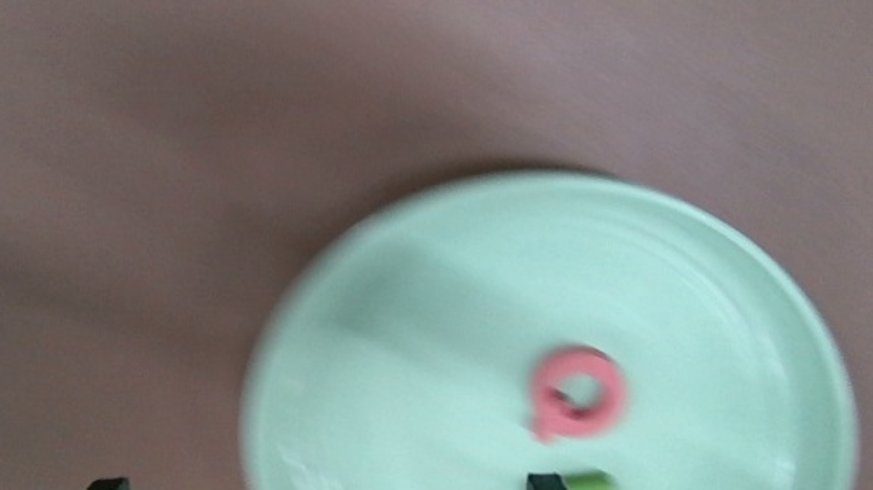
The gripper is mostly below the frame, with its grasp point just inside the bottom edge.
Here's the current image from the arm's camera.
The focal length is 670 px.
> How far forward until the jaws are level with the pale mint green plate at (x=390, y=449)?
approximately 83 mm
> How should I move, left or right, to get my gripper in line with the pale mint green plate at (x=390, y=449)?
right
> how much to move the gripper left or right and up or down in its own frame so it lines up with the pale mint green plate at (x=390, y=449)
right: 18 mm and down: 27 mm
